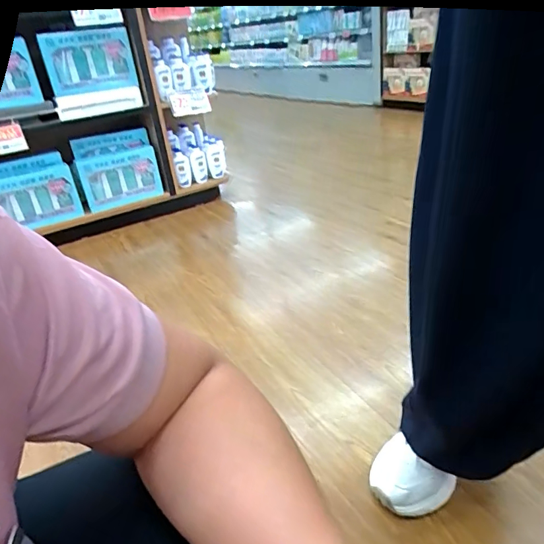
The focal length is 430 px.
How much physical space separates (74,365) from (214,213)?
1.671 m

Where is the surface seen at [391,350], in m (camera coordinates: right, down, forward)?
(0.256, 0.170, 0.934)

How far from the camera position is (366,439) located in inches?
29.14

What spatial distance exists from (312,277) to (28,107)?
112.1cm

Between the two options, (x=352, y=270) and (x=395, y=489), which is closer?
(x=395, y=489)

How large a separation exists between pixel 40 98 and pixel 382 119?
1.992 meters

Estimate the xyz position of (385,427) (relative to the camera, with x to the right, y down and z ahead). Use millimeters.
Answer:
(198, 272, 760)

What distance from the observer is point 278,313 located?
1.125 metres

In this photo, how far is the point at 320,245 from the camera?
143.6 cm

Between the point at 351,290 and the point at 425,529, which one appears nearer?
the point at 425,529

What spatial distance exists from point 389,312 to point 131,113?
4.219 feet

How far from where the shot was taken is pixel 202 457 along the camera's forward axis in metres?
0.265

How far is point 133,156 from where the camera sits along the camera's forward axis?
5.694ft

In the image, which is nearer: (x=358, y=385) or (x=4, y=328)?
(x=4, y=328)

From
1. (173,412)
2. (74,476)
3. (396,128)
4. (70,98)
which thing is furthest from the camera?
(396,128)

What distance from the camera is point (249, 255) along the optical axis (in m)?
1.435

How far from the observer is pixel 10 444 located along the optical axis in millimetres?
207

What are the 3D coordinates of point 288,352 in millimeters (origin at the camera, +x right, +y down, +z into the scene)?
(39, 184, 995)

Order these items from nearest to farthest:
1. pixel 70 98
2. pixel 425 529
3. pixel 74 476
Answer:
pixel 74 476
pixel 425 529
pixel 70 98

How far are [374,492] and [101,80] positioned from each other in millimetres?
1605

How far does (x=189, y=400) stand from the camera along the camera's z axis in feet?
0.949

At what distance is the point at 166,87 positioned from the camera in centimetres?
173.6

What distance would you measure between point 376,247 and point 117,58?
3.829ft
